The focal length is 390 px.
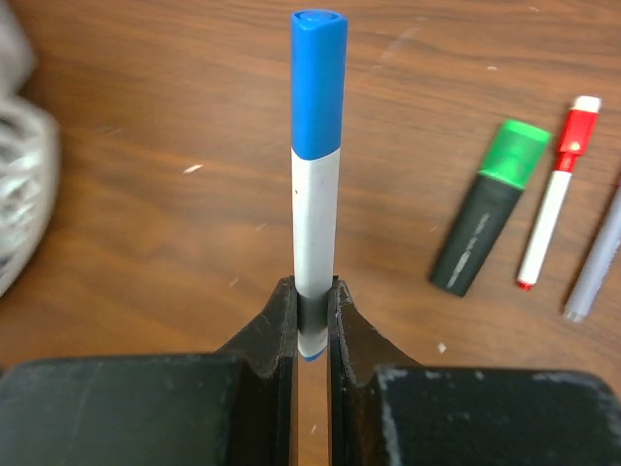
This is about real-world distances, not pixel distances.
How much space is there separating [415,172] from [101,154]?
0.787 feet

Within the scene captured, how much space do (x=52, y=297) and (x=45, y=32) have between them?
216mm

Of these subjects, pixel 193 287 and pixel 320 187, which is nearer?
pixel 320 187

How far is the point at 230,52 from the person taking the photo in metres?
0.273

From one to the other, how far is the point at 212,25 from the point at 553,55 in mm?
219

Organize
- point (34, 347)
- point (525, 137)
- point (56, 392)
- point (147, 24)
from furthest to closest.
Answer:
point (34, 347), point (147, 24), point (525, 137), point (56, 392)

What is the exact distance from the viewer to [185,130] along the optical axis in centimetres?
28.8

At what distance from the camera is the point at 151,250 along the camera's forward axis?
0.997ft

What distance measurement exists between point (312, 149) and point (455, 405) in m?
0.081

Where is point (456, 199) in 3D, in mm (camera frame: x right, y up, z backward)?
(91, 21, -242)

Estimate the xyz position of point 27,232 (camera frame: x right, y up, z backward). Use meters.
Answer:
(-0.219, 0.001, -0.303)

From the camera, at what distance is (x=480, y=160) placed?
0.236 m

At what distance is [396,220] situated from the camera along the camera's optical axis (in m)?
0.253

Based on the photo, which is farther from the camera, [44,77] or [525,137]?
[44,77]

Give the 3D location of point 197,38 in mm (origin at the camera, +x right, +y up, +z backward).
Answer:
(-80, 138, -279)

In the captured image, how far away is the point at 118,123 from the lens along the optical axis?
11.90 inches

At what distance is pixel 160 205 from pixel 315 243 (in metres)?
0.214

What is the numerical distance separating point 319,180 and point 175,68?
22.9 cm

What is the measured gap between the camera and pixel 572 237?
0.742 feet

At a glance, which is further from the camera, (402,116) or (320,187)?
(402,116)

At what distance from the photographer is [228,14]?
0.272m

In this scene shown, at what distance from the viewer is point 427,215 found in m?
0.247

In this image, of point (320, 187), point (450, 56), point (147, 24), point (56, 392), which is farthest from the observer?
point (147, 24)
